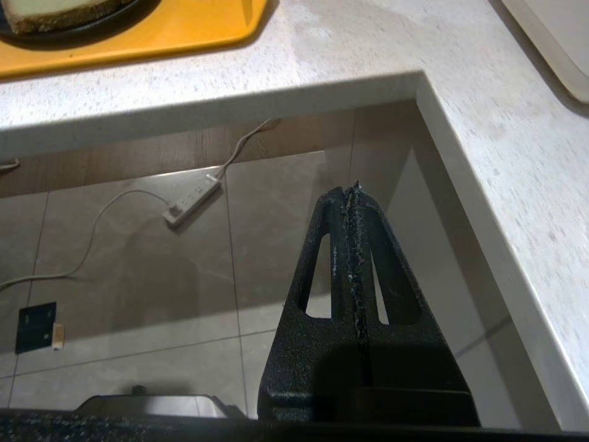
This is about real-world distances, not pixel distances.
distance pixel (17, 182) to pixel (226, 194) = 0.7 m
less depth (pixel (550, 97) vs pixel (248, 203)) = pixel (550, 97)
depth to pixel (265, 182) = 1.3 m
